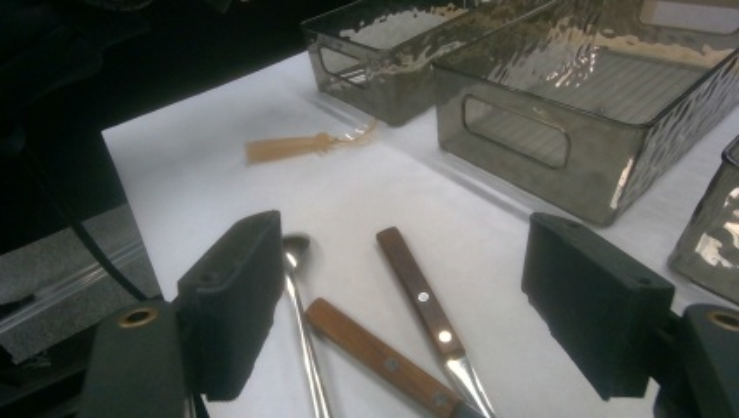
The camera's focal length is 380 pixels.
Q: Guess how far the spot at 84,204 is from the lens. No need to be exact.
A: Depth: 50 in.
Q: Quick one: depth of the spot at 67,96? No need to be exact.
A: Around 42 in.
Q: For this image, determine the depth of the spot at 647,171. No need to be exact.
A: Roughly 9 in.
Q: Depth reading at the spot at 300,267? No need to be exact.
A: It's roughly 10 in from the lens.
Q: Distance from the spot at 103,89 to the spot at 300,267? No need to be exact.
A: They're about 46 in apart.
